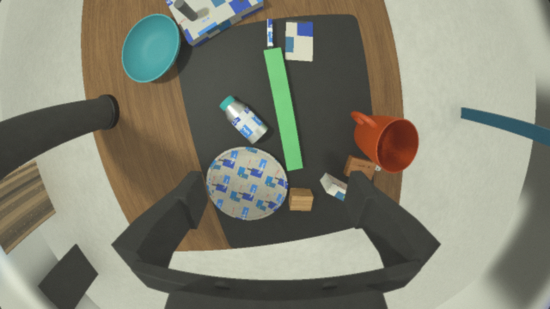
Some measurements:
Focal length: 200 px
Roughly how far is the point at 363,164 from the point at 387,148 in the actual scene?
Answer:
about 6.5 cm
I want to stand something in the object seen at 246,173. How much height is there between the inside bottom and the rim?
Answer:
about 1.2 cm
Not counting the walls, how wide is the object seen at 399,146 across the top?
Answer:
about 9.5 cm
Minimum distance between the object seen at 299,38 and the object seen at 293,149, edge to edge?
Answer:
about 0.7 cm
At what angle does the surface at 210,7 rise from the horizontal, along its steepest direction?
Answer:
about 0°
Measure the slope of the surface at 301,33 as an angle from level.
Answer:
about 0°
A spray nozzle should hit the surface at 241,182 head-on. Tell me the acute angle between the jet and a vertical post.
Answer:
about 0°
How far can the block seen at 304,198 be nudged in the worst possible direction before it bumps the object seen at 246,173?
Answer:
about 0.9 cm
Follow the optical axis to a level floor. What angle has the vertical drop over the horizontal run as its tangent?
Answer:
about 73°
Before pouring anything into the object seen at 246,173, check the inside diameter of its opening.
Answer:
about 16.6 cm
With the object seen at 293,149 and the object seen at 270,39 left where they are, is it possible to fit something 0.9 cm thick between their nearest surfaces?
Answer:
nope
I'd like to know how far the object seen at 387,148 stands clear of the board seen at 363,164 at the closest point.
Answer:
about 1.5 cm
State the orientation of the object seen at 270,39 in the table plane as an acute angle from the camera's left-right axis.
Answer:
about 88°
